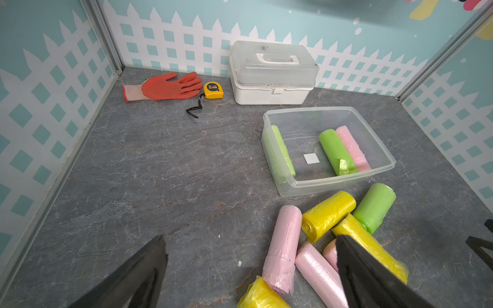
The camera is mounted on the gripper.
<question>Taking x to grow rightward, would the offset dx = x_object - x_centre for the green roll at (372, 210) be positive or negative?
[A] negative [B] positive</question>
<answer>B</answer>
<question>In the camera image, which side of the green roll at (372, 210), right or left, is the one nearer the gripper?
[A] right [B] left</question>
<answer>B</answer>
